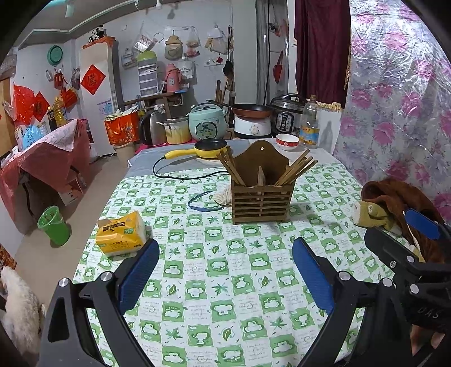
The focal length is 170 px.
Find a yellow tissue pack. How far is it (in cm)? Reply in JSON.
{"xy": [121, 233], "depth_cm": 33.3}
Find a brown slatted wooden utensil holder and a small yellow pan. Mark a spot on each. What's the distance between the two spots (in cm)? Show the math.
Brown slatted wooden utensil holder: pixel (262, 194), depth ≈ 38.4 cm
Small yellow pan: pixel (208, 148), depth ≈ 72.9 cm
Gap in the image plane ≈ 25.0 cm
Depth gap = 72.9 - 38.4 = 34.5 cm
Distance = √(gap in the image plane² + depth gap²) = √(25.0² + 34.5²) = 42.6 cm
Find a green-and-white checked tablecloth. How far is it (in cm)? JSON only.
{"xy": [225, 268], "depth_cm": 33.8}
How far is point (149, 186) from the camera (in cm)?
57.7
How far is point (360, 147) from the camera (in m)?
0.602
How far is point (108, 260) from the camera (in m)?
0.332
